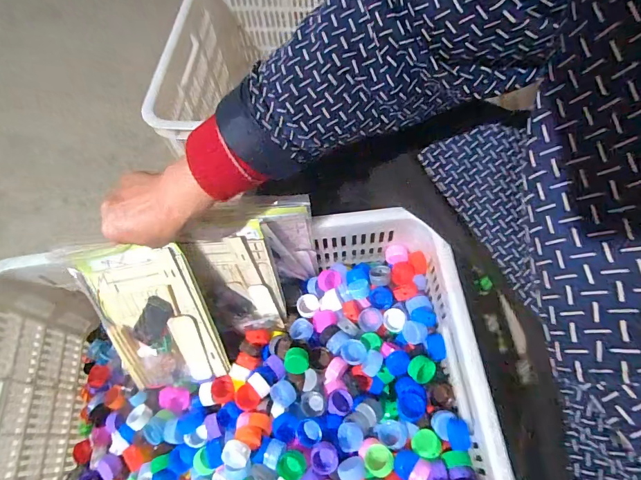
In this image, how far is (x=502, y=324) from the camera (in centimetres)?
75.2

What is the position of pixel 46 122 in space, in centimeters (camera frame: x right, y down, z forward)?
(-68.0, -29.3, 100.1)

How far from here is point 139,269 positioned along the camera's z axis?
1.648 ft

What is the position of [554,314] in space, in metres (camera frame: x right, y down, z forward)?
(0.114, 0.036, 0.197)

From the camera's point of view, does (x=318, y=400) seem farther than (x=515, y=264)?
Yes

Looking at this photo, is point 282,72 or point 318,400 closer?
point 282,72

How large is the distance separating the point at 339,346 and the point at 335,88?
1.159 feet

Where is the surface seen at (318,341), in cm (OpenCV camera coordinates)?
(-0.2, 14.0, 55.6)

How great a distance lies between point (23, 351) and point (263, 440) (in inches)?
14.27

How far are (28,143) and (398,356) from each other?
0.98m

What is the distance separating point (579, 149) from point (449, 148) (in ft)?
0.78

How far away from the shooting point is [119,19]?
1.40 m

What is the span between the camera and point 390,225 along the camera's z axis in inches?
21.19

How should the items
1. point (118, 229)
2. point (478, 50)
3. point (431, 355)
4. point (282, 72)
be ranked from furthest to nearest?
point (431, 355)
point (118, 229)
point (282, 72)
point (478, 50)

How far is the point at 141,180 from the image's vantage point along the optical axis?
40.4 centimetres

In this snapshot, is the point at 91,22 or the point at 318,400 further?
the point at 91,22

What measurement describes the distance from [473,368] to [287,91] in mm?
363

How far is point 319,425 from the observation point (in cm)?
50.8

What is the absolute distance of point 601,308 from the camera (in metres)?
0.18

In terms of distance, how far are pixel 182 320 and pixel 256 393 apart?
0.14 meters

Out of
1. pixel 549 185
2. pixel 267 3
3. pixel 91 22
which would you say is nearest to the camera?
pixel 549 185

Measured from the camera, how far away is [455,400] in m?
0.49

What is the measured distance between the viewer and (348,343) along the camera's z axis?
0.54m
